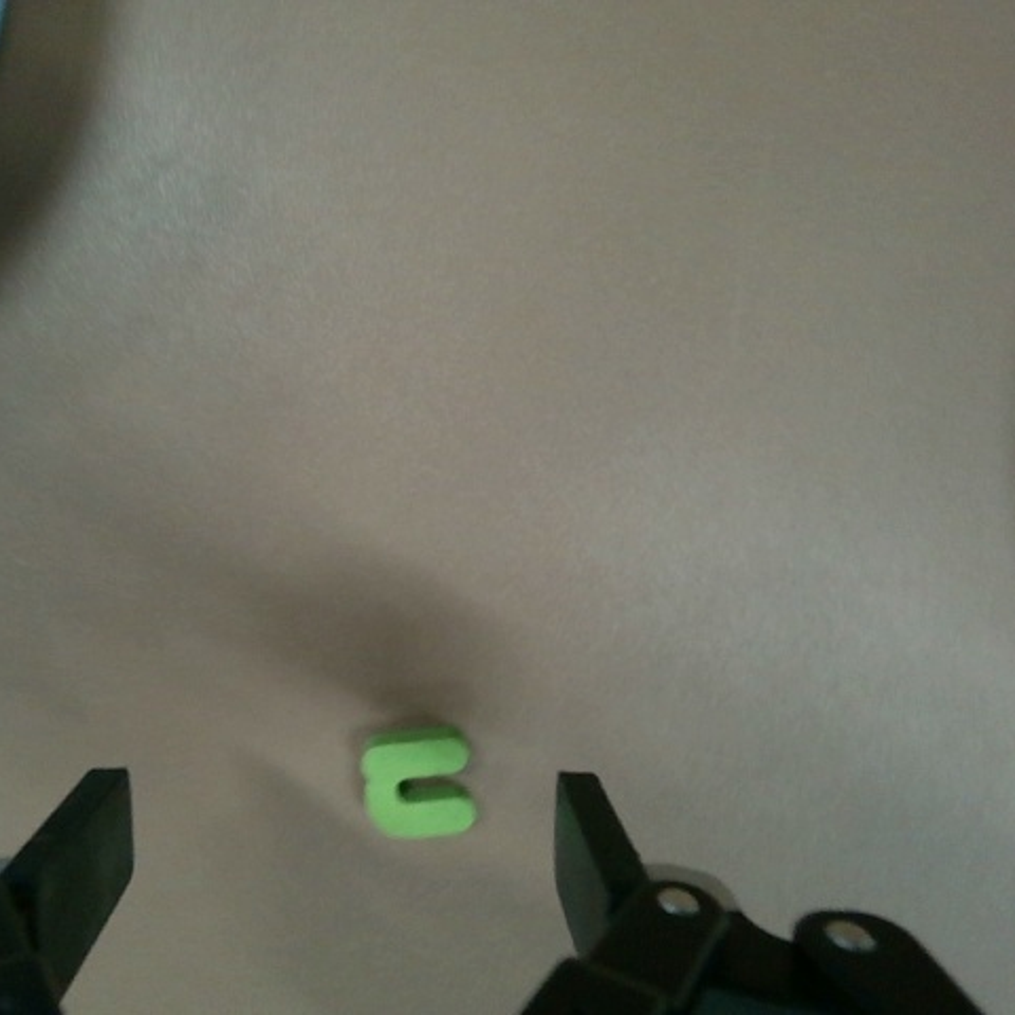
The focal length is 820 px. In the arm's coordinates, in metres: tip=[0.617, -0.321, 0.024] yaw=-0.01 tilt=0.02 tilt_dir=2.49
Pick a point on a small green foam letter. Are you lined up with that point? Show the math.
Small green foam letter: pixel (413, 802)
Where the gripper would land: (351, 772)
Gap right in the picture ≈ 0.015 m
Gap up in the picture ≈ -0.005 m
Picture right, in the arm's axes = (cos(yaw), sin(yaw)) = (cos(-0.01), sin(-0.01)) = (1.000, -0.010)
Picture up, in the arm's axes = (-sin(yaw), cos(yaw)) = (0.010, 1.000)
Move = gap right · picture right + gap up · picture up = 0.015 · (1.000, -0.010) + (-0.005) · (0.010, 1.000) = (0.015, -0.005) m
Goal = tip + move = (0.617, -0.321) + (0.015, -0.005) = (0.632, -0.326) m
Distance to move = √(0.015² + (-0.005)²) = 0.016 m
Lined up (within 0.02 m)? 0.016 < 0.02, so yes
